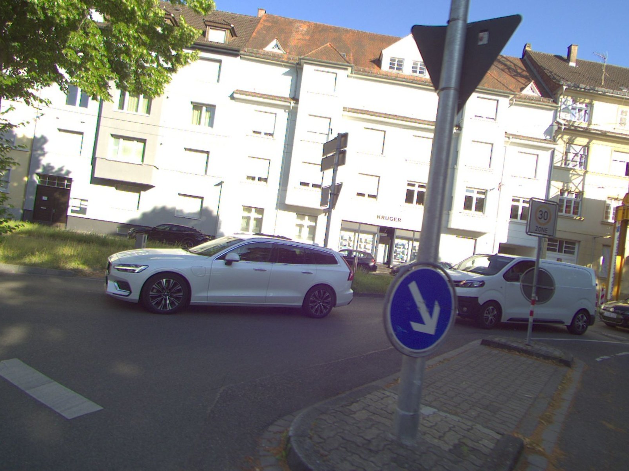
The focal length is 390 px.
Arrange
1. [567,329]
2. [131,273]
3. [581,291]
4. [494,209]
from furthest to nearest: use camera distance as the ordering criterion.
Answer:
[494,209] > [567,329] > [581,291] > [131,273]

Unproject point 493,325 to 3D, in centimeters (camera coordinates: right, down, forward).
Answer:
(429, 209, 898)

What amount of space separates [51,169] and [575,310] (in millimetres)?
31056

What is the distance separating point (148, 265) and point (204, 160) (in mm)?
22876

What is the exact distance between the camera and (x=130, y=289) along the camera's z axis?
244 inches

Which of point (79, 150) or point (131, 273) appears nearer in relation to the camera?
point (131, 273)

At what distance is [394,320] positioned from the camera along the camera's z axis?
847cm

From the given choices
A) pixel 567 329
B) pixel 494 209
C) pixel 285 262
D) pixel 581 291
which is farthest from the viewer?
pixel 494 209

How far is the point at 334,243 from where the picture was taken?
1081 inches

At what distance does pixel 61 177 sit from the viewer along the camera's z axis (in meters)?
27.7

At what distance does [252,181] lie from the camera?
27.9m

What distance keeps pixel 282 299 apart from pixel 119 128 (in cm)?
2430

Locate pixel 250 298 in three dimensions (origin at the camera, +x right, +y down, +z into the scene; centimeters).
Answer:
(-114, 109, 701)

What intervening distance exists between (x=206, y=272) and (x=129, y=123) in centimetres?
2399

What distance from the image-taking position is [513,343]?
691 cm

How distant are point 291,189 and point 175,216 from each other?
321 inches

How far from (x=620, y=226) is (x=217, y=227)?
26871 mm

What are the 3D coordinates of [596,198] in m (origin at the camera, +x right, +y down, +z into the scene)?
(20.84, -2.61, 27.43)

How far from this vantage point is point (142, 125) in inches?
1058

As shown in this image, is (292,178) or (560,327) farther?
(292,178)

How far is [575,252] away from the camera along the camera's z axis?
27589 mm

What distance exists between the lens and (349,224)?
27.7 metres
